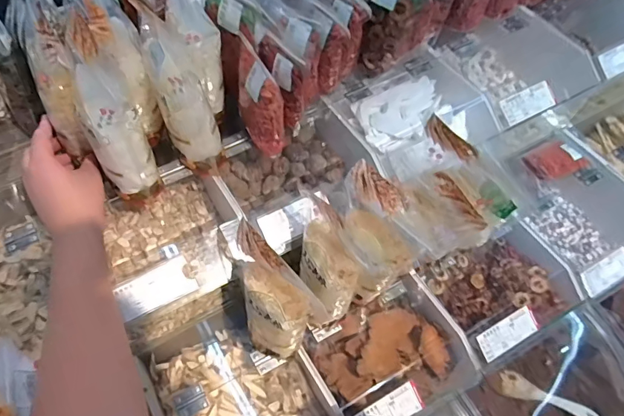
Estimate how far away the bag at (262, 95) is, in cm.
53.0
